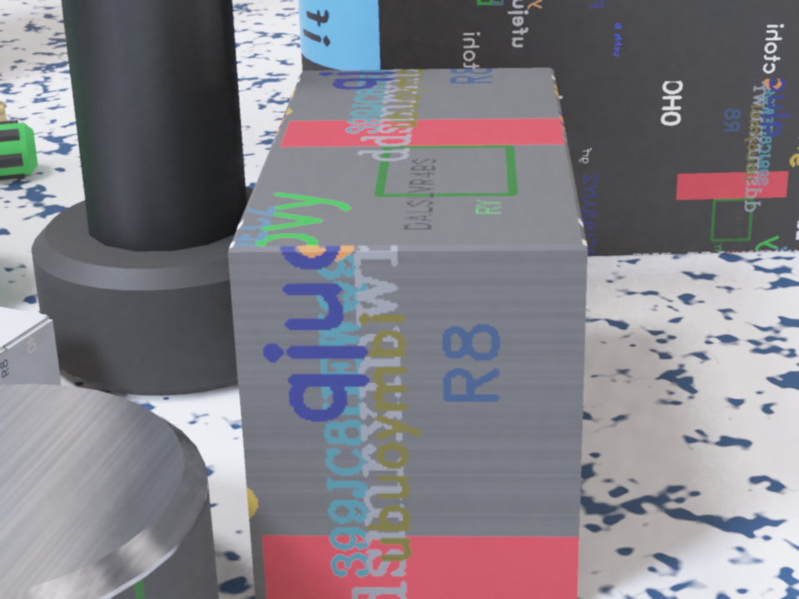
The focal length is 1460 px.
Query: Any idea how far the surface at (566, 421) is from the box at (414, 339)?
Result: 3.2 cm
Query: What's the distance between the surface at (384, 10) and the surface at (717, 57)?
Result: 9.7 cm
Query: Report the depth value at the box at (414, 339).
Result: 26.2 cm
